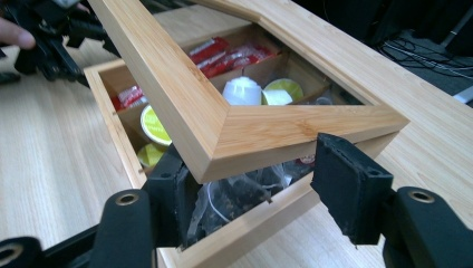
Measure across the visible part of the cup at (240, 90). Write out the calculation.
Physical size ~ 3.8 cm
Endpoints: (224, 90), (261, 90)
Size in pixels = 261 - 224 = 37 px
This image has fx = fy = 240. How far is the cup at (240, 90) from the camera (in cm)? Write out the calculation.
Depth = focal length * physical size / size in pixels = 240 * 3.8 / 37 = 24.6 cm
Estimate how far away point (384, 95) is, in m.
0.373
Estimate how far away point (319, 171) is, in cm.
9.2
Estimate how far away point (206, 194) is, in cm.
18.4
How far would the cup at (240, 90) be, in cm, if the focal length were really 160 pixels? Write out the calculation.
Depth = focal length * physical size / size in pixels = 160 * 3.8 / 37 = 16.4 cm
